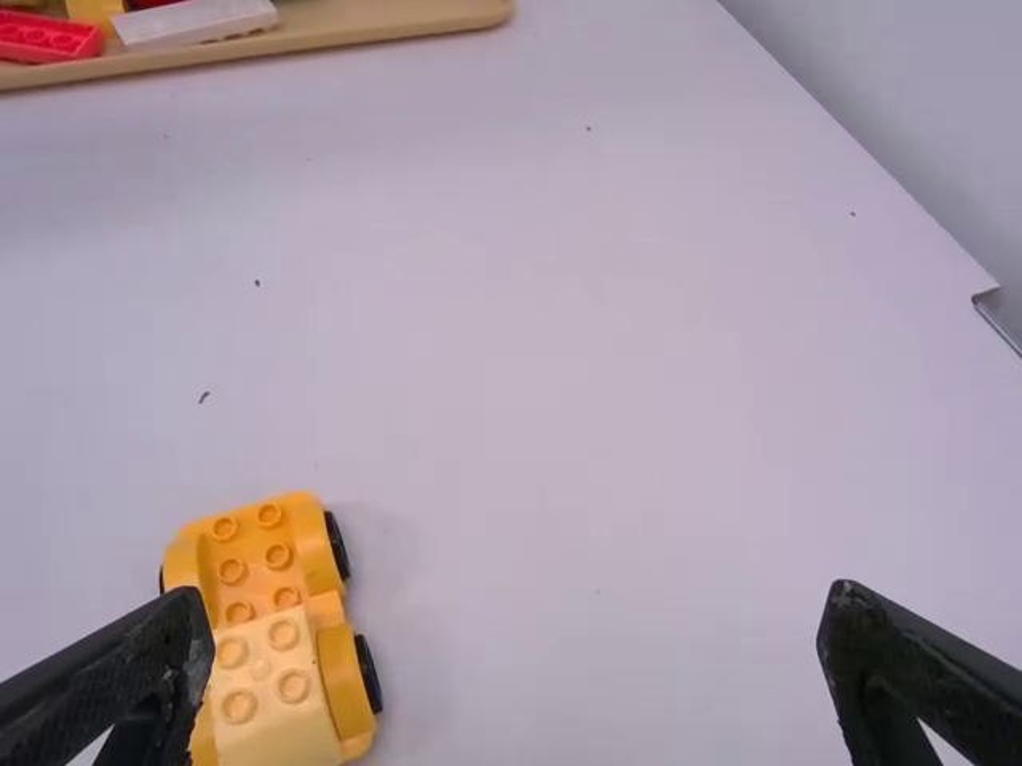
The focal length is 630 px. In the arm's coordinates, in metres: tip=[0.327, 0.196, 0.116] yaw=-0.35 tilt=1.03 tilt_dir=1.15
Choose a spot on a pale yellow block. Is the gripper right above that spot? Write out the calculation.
Pale yellow block: pixel (264, 694)
Going straight down, the gripper lands at: (473, 720)
Error right in the image ≈ -0.064 m
Error up in the image ≈ 0.002 m
Image right, in the arm's axes = (cos(yaw), sin(yaw)) = (cos(-0.35), sin(-0.35)) = (0.939, -0.343)
Image up, in the arm's axes = (-sin(yaw), cos(yaw)) = (0.343, 0.939)
Move = error right × image right + error up × image up = -0.064 × (0.939, -0.343) + 0.002 × (0.343, 0.939) = (-0.059, 0.024) m
Target = tip + move = (0.327, 0.196) + (-0.059, 0.024) = (0.268, 0.220) m
Length of the move = √((-0.059)² + 0.024²) = 0.064 m
Lined up (within 0.02 m)? 0.064 ≥ 0.02, so no
